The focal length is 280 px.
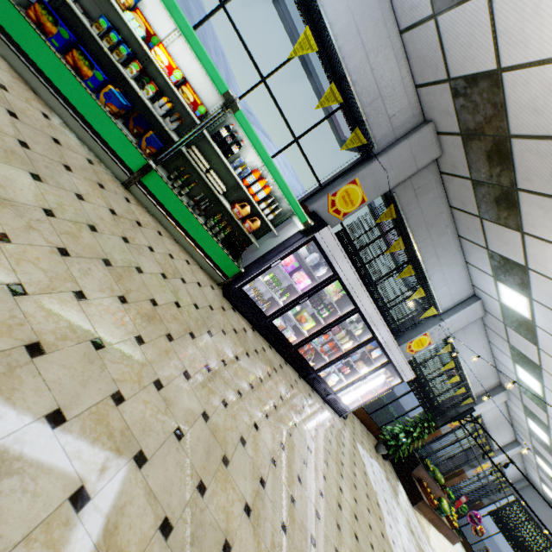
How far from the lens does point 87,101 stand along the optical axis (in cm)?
351

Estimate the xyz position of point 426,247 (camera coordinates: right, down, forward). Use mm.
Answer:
(3692, -709, 6770)

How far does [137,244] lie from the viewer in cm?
351

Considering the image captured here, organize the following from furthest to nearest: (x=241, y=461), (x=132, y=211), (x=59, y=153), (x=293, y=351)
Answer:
(x=293, y=351) > (x=132, y=211) > (x=59, y=153) > (x=241, y=461)

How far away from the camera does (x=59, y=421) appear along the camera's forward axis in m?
1.60

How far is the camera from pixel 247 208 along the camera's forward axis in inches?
192

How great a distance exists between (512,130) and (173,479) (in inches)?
222

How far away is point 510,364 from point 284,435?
8.40m

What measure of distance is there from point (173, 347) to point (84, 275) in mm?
1089

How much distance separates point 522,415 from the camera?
10.2 metres

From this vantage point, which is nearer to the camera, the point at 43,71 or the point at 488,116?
the point at 43,71

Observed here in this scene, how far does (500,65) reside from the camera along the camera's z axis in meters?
3.46

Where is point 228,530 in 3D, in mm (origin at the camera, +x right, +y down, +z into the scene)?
(-378, 2008, 2182)

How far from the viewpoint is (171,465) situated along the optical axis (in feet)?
6.79

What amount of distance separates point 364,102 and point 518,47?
2.26 meters

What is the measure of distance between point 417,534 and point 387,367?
459 cm

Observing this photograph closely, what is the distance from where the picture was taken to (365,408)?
995cm

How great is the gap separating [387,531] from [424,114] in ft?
26.9

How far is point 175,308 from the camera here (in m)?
3.41

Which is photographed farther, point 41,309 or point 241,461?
point 241,461

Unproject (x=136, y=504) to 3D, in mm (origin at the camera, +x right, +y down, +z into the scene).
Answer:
(-856, 1407, 1696)

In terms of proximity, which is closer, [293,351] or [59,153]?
[59,153]

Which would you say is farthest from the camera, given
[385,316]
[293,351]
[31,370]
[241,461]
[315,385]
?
[385,316]
